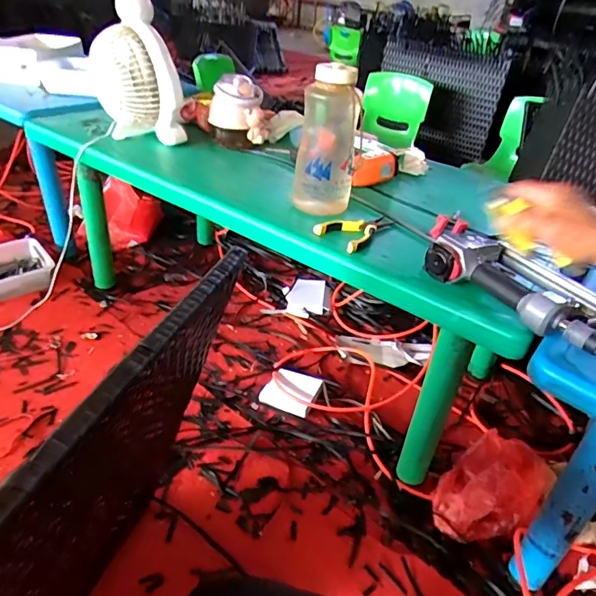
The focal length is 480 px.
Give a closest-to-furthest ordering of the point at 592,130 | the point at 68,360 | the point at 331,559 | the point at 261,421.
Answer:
the point at 331,559 → the point at 261,421 → the point at 68,360 → the point at 592,130

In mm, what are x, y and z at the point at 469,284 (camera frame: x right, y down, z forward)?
(250, -19, 700)

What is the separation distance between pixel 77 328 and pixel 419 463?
96.7cm

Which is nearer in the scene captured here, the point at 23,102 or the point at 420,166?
the point at 420,166

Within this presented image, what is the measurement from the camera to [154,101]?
111.4 cm

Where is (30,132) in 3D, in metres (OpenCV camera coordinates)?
(-0.683, -0.421, 1.225)

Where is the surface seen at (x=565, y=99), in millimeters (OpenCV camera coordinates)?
(871, -646, 1562)

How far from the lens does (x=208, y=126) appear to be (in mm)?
1225

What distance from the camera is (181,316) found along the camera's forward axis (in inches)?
16.93

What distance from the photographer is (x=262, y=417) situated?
112.1cm

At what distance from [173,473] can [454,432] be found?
65.1cm

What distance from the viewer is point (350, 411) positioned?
1.104 m

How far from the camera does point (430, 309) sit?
70.3 centimetres

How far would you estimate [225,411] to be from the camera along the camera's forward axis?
111.6 centimetres

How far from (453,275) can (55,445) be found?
21.98 inches

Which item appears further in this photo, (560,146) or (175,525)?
(560,146)

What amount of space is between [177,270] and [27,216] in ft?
2.424

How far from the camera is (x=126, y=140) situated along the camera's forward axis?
1.188 m

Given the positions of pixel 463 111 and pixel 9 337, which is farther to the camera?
pixel 463 111

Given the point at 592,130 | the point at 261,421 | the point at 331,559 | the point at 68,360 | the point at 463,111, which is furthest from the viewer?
the point at 463,111

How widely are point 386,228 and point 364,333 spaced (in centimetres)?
61.6

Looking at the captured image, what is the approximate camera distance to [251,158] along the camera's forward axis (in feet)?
3.728

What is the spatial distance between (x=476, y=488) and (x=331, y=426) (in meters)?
0.340
